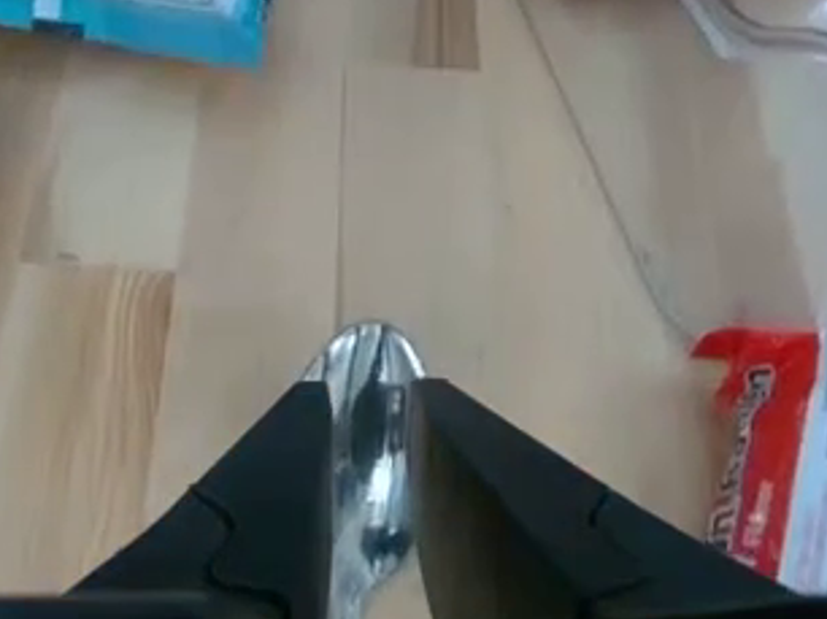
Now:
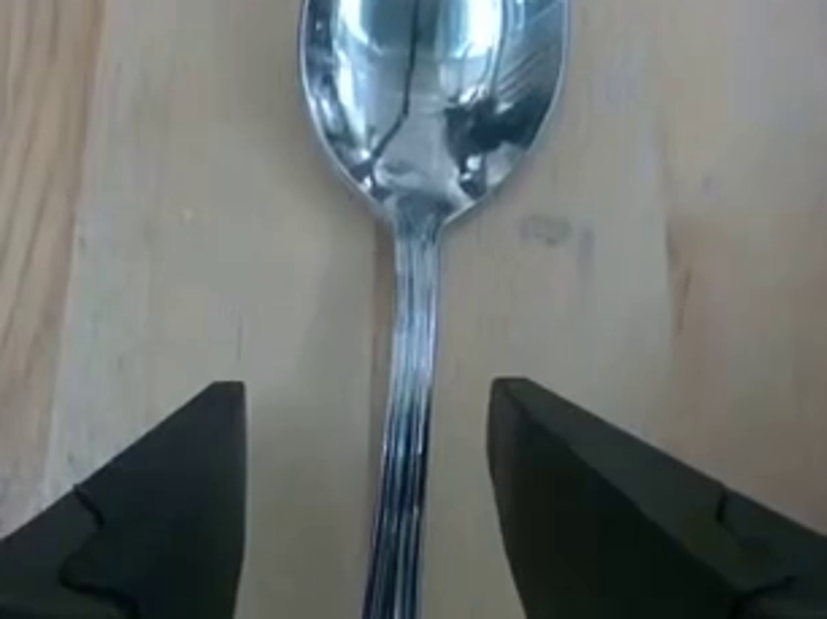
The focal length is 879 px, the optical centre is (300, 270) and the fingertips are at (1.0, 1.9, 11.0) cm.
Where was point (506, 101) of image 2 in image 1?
[394, 528]
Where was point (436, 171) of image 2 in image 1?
[359, 561]
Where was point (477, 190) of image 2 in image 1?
[379, 574]
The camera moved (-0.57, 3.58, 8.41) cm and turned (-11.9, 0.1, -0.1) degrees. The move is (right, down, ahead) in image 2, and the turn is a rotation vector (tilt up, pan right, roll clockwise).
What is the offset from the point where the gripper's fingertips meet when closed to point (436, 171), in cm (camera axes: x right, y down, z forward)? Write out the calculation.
In image 1: (359, 561)
Lens distortion: small
With the camera's turn undone = (359, 561) rotated by (11.9, -0.1, 0.1) degrees = (355, 369)
Disparity in y = 369 - 171 = 198 px
Pixels from centre = 369 - 270 = 99 px
Depth = (focal length * move down - pixels from centre * move ahead) / disparity = (879 * 3.58 - 99 * 8.41) / 198 = (3146.82 - 832.59) / 198 = 2314.23 / 198 = 11.7 cm
Right of the camera = (x - centre x) * depth / focal length = (436 - 300) * 11.7 / 879 = 1.8 cm
Down from the camera = (y - centre y) * depth / focal length = (171 - 270) * 11.7 / 879 = -1.3 cm
From the fingertips = (right, down, depth) - fingertips = (1.8, -1.3, 11.7) - (1.0, 1.9, 11.0) = (0.8, -3.2, 0.7) cm
Between the fingers? no
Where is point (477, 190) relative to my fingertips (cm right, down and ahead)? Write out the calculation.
In image 1: (379, 574)
Lens distortion: small
With the camera's turn undone = (379, 574) rotated by (11.9, -0.1, 0.1) degrees = (373, 381)
Disparity in y = 381 - 190 = 191 px
Pixels from centre = 381 - 270 = 111 px
Depth = (focal length * move down - pixels from centre * move ahead) / disparity = (879 * 3.58 - 111 * 8.41) / 191 = (3146.82 - 933.51) / 191 = 2213.31 / 191 = 11.6 cm
Right of the camera = (x - centre x) * depth / focal length = (477 - 300) * 11.6 / 879 = 2.3 cm
Down from the camera = (y - centre y) * depth / focal length = (190 - 270) * 11.6 / 879 = -1.1 cm
From the fingertips = (right, down, depth) - fingertips = (2.3, -1.1, 11.6) - (1.0, 1.9, 11.0) = (1.3, -3.0, 0.6) cm
Between the fingers? no
